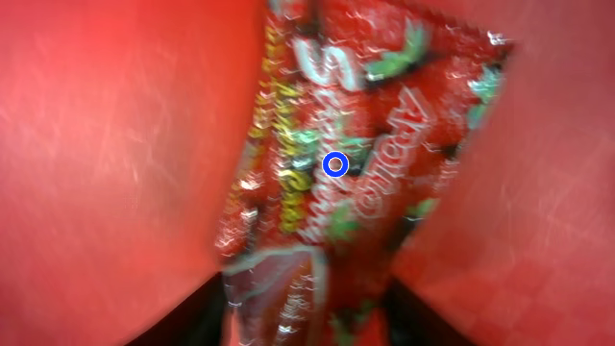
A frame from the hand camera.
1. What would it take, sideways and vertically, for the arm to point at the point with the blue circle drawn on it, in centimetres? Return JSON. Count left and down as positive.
{"left_cm": -0.8, "down_cm": -4.0}
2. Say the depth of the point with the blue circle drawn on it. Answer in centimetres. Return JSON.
{"result_cm": 8.0}
